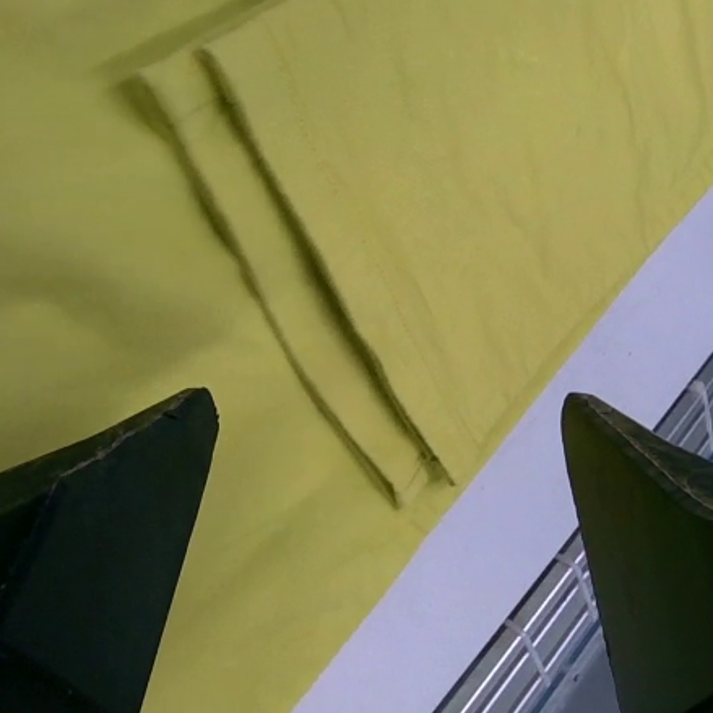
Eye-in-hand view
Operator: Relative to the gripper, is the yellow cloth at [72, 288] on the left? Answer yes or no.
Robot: Yes.
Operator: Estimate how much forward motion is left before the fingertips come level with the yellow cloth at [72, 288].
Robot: About 3.5 centimetres.
